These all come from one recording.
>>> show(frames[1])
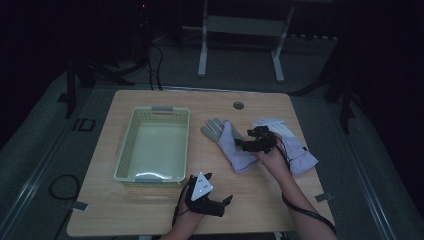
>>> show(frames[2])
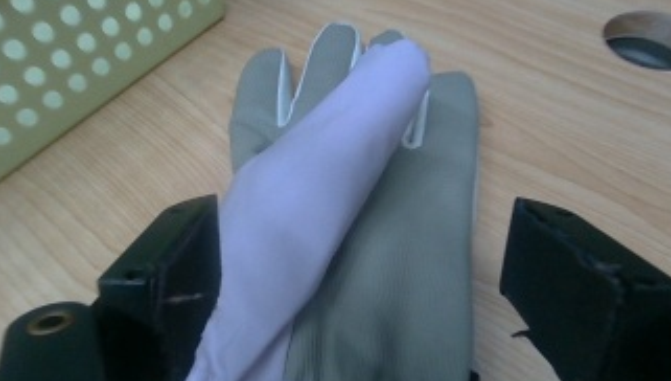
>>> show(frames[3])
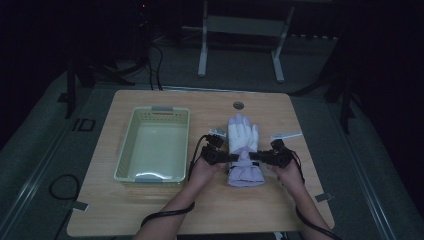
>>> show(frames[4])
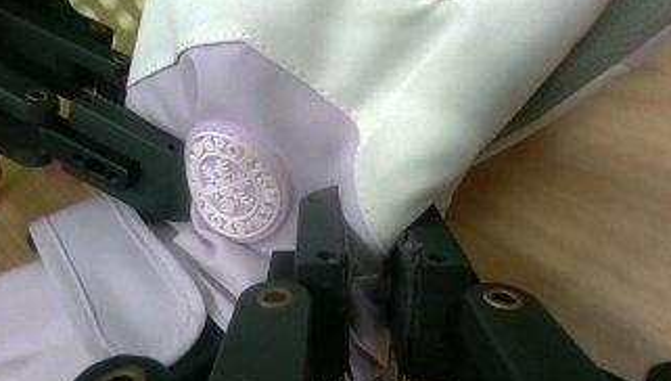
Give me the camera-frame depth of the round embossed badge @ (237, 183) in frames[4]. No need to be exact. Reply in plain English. Roughly 9 cm.
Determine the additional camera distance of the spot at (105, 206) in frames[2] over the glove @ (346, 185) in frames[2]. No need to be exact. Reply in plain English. The spot at (105, 206) in frames[2] sits 6 cm further back.
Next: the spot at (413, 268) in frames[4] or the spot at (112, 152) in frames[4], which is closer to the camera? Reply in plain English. The spot at (413, 268) in frames[4] is nearer the lens.
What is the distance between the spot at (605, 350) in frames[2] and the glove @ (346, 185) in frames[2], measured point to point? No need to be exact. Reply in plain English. The distance is about 10 cm.
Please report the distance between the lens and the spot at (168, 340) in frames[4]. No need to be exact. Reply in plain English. The camera is 8 cm from the spot at (168, 340) in frames[4].
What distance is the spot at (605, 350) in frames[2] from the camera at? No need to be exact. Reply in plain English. It's roughly 7 cm from the lens.
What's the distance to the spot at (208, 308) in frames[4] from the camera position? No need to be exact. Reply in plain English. The depth is 9 cm.
